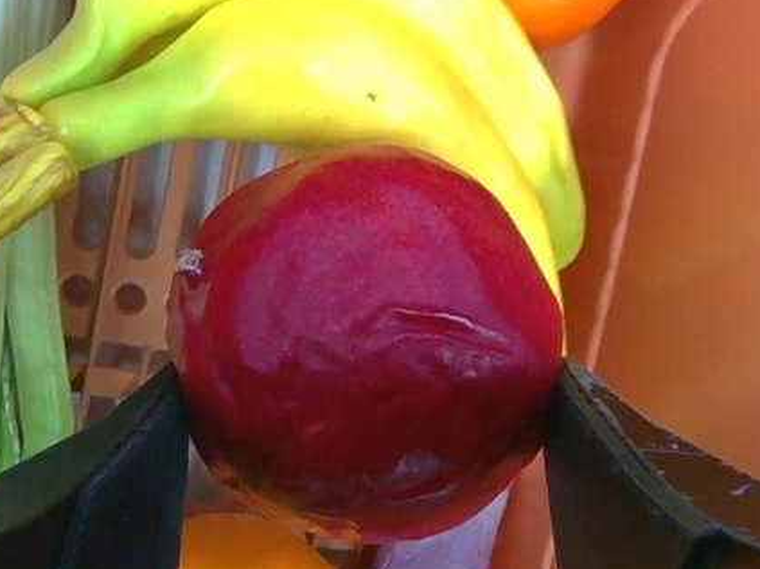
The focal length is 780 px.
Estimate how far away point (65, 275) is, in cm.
23.5
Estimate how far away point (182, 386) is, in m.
0.128
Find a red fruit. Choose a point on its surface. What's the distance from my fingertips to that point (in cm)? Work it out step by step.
Where the fingertips would meet: at (375, 377), depth: about 14.9 cm
Red fruit: at (365, 322), depth: about 11.4 cm
Forward = object depth - fingertip depth = 11.4 - 14.9 = -3.5 cm
Right of the fingertips: about -0.1 cm
Down from the fingertips: about -1.3 cm
Straight-line distance = sqrt(forward^2 + right^2 + down^2) = sqrt((-3.5)^2 + (-0.1)^2 + (-1.3)^2) = 3.7 cm
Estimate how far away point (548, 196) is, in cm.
18.7
